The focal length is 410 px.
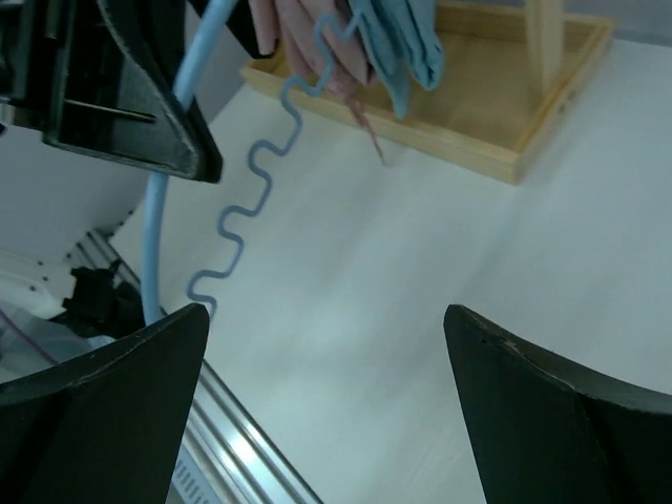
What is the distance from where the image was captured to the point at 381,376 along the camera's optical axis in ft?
1.600

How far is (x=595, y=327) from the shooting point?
42.0 cm

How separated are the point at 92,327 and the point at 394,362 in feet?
1.438

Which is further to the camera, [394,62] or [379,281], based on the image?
[379,281]

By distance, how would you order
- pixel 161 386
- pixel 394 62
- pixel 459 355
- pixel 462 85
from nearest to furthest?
1. pixel 161 386
2. pixel 459 355
3. pixel 394 62
4. pixel 462 85

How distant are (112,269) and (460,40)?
0.731 metres

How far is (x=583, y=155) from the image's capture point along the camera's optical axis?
503mm

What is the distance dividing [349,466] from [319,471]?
0.120 feet

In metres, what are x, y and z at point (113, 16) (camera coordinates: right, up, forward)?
(-0.101, 0.109, 0.185)

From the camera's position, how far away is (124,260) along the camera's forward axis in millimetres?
774

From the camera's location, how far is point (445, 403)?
0.447 meters

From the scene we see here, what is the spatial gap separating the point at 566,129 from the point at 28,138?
0.854 meters

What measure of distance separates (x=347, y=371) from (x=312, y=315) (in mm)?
93

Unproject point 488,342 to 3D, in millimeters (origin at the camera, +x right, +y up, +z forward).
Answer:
(40, -23, 109)

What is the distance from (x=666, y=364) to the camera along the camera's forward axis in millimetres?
384

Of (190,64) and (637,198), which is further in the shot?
(637,198)

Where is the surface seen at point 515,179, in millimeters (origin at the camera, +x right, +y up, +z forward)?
(223, 95, 510)

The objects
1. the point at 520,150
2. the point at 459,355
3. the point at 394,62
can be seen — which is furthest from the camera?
the point at 520,150

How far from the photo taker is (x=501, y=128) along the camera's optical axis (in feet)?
1.844

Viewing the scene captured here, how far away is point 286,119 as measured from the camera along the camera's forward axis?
0.758 m

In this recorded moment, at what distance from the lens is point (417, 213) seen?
1.843 feet

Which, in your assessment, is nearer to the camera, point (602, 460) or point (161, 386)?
point (602, 460)

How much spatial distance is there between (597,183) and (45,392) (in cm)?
55.8
